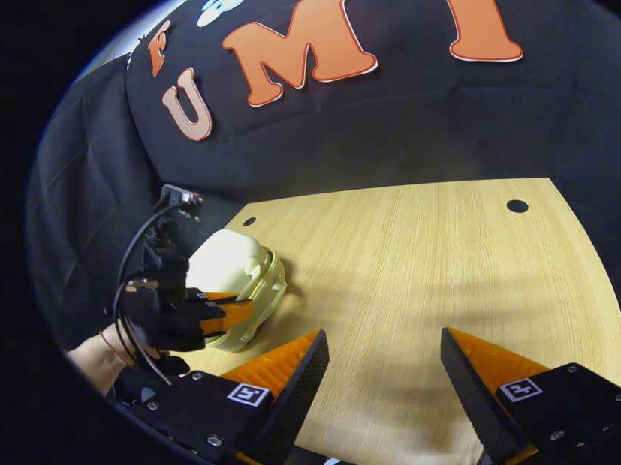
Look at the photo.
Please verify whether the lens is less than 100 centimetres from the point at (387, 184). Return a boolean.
true
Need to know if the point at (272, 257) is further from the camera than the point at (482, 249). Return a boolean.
true
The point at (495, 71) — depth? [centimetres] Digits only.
28.2
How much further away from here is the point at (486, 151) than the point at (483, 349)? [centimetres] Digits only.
36.2
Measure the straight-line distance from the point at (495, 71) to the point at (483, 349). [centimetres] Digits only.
56.7
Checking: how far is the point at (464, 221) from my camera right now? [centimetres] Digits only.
45.0
